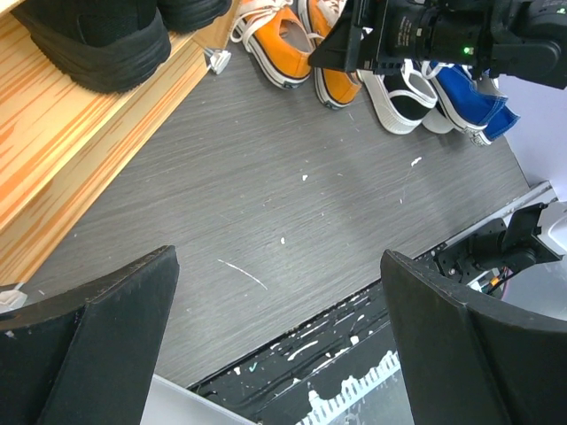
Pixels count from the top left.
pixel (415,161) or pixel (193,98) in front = Pixel (193,98).
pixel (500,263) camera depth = 57.9 cm.
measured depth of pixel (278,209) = 50.7 cm.
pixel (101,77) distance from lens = 27.7 cm.
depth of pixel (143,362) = 11.4 cm.
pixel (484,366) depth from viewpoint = 7.4 cm.
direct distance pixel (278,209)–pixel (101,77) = 28.8 cm.
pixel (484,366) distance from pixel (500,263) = 60.0 cm.
